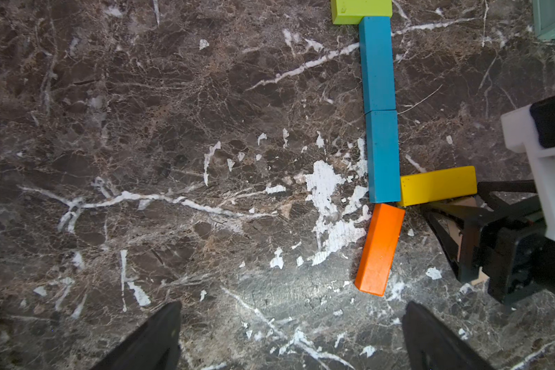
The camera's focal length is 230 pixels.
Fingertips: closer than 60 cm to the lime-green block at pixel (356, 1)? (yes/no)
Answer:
yes
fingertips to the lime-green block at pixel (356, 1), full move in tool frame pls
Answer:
right 6.5 cm / up 13.8 cm / forward 22.6 cm
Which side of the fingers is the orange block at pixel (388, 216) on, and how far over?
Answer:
right 10.3 cm
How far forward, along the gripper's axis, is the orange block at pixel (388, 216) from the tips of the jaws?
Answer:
14.5 cm
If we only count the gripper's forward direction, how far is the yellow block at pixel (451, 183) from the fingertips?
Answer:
16.4 cm
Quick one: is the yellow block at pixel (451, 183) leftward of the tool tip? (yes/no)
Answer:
no
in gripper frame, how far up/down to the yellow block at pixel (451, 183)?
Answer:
down 2.4 cm
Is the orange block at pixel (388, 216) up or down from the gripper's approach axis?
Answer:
down
